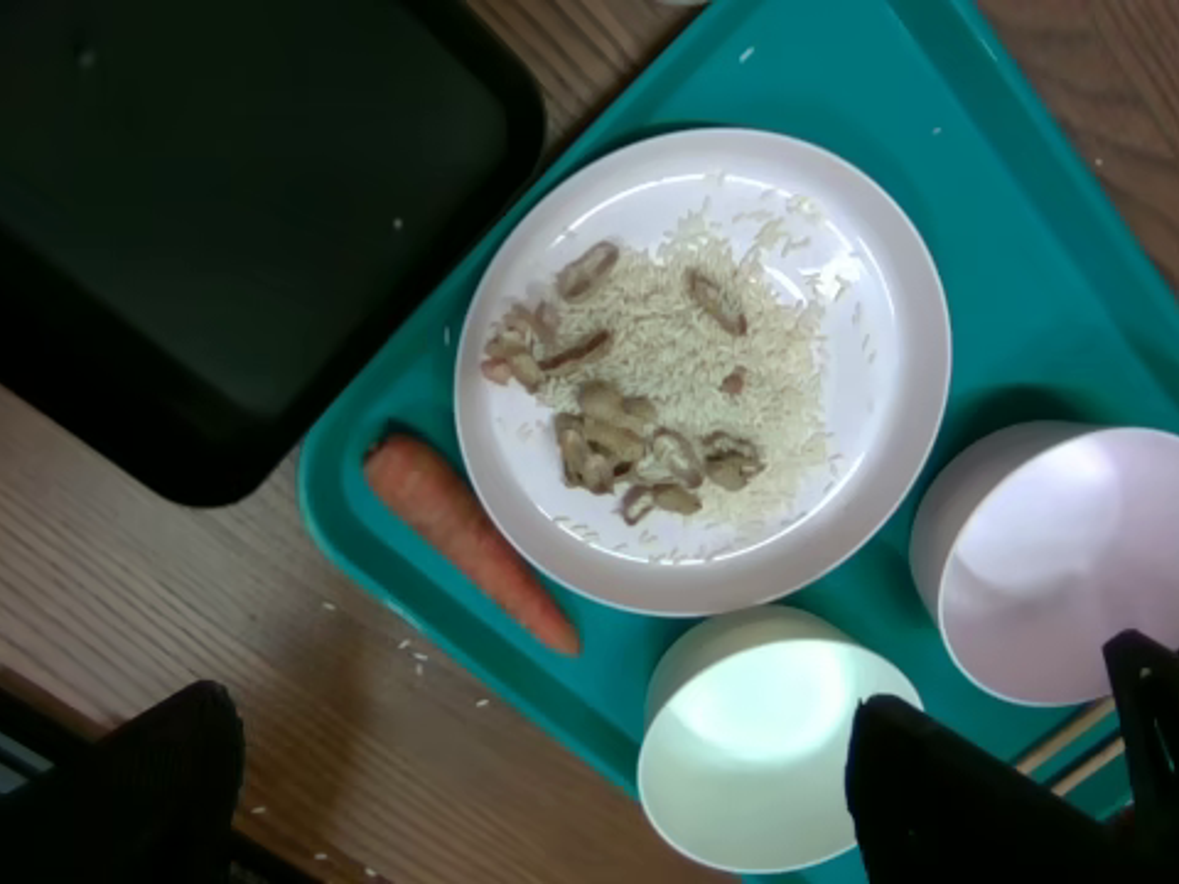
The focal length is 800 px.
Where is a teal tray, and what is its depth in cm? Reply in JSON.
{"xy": [880, 77], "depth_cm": 28.3}
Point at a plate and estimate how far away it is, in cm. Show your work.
Pixel: (674, 566)
Edges: (458, 372), (949, 372)
Size in pixels = 949 - 458 = 491 px
True size ≈ 18.5 cm
Depth = focal length × true size / size in pixels = 800 × 18.5 / 491 = 30.1 cm
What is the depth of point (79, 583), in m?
0.324
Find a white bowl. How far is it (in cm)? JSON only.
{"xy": [1077, 516], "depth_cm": 34.2}
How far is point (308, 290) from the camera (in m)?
0.292
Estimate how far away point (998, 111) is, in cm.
28.3
